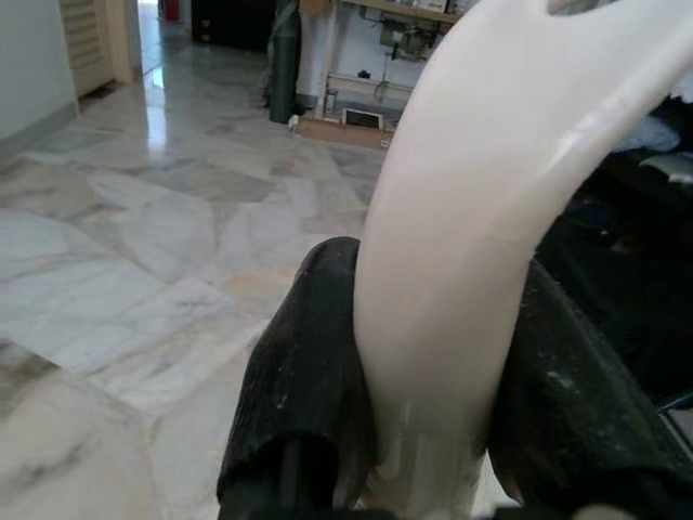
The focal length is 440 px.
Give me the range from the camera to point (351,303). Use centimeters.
Approximately 6.3 cm.

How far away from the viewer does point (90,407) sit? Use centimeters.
Close to 86.5 cm.

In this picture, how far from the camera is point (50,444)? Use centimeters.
Maybe 80.3 cm.

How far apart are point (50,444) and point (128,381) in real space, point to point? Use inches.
Somewhere around 6.5 in.

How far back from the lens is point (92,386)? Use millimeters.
The camera is 902 mm from point (92,386).

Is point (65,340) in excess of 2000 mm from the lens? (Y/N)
N

